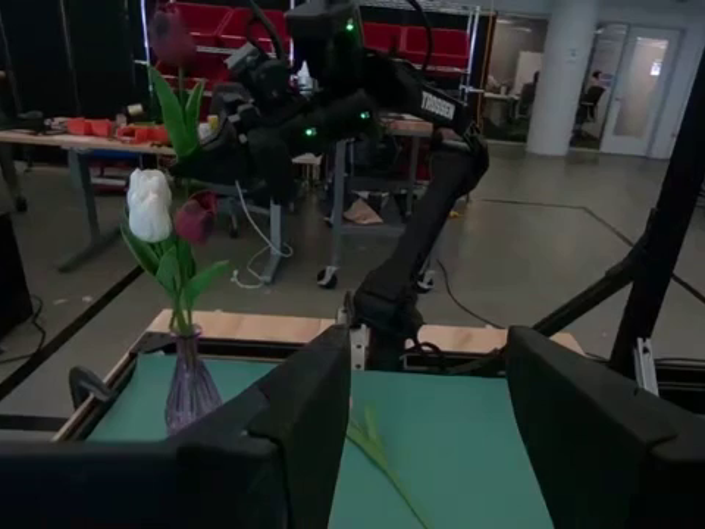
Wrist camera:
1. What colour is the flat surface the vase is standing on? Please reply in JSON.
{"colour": "green"}
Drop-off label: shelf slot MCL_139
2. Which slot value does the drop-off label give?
MCL_139
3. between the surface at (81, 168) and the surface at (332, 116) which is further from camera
surface at (81, 168)
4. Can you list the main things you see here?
Robot arm, vase, tulips, tables, red bins, pillar, door
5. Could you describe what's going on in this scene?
A black robot arm is holding a dark red flower above a vase that already has flowers in it, on a green work surface. Dark gripper fingers fill the foreground, and a green stem lies between them. Behind is a workshop-like room with tables, red bins and a pale pillar.
